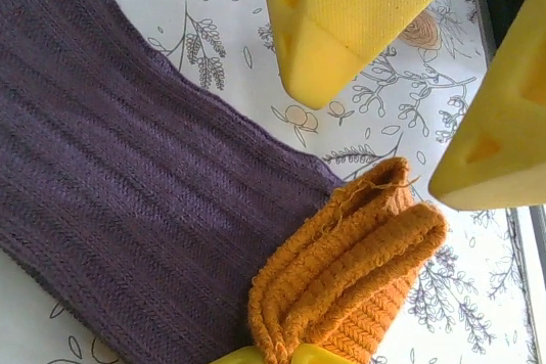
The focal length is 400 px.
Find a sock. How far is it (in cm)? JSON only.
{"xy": [140, 198], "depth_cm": 10.6}
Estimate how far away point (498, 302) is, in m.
0.151
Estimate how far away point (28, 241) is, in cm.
9.5
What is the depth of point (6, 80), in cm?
10.8
